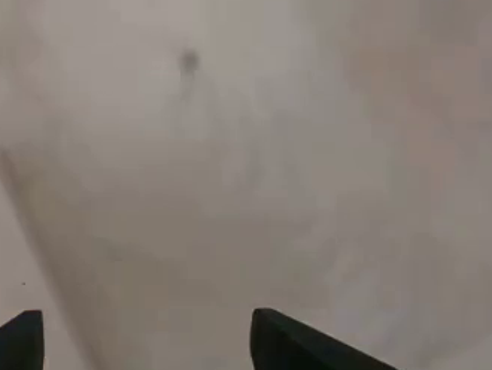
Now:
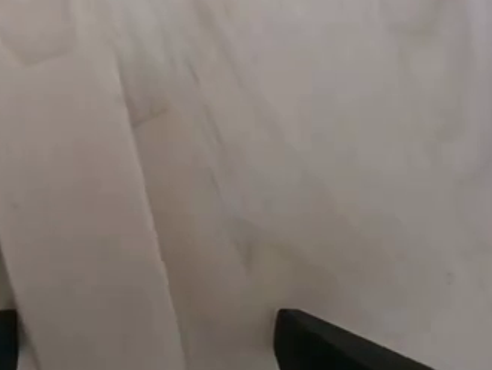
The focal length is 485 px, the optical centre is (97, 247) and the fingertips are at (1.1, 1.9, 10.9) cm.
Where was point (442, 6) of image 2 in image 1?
[194, 81]
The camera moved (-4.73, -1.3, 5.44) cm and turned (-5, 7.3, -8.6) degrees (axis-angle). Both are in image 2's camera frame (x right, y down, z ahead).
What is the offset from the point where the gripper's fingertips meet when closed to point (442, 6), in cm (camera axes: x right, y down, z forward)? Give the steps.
Match in image 1: (194, 81)
Lens distortion: small
With the camera's turn undone = (194, 81) rotated by (5, -7.3, 8.6) degrees = (160, 48)
Disparity in x = 160 − 442 = -282 px
Pixels from centre = 160 − 97 = 63 px
Depth = (focal length × move right − pixels from centre × move ahead) ÷ disparity = (485 × (-4.73) − 63 × 5.44) ÷ (-282) = (-2294.05 − 342.72) ÷ (-282) = -2636.77 ÷ (-282) = 9.4 cm
Right of the camera = (x − centre x) × depth ÷ focal length = (442 − 97) × 9.4 ÷ 485 = 6.7 cm
Down from the camera = (y − centre y) × depth ÷ focal length = (6 − 247) × 9.4 ÷ 485 = -4.7 cm
Offset = (right, down, depth) − fingertips = (6.7, -4.7, 9.4) − (1.1, 1.9, 10.9) = (5.6, -6.6, -1.5) cm
Between the fingers? no
